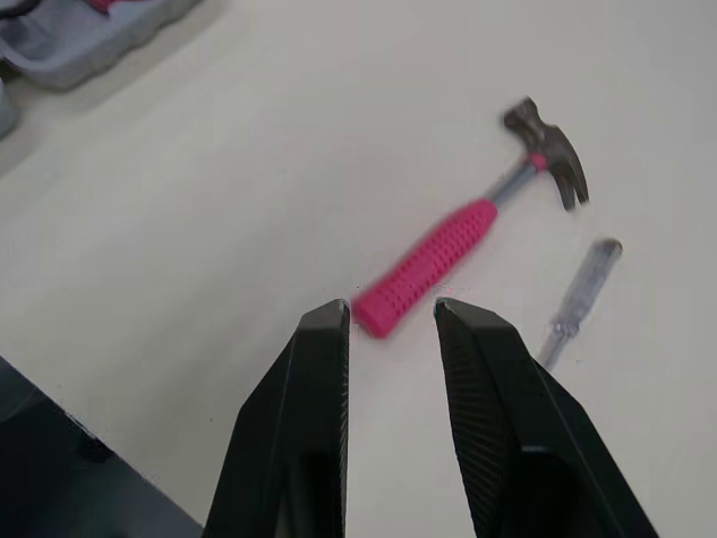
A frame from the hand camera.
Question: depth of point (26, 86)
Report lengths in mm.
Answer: Its depth is about 211 mm.

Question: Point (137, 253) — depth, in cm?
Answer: It's about 20.5 cm away.

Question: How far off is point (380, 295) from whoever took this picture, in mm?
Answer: I'd estimate 218 mm.

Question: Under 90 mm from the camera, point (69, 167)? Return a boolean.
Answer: false

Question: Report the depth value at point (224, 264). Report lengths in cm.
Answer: Roughly 21.4 cm from the viewpoint.

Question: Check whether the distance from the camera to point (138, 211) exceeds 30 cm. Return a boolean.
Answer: false

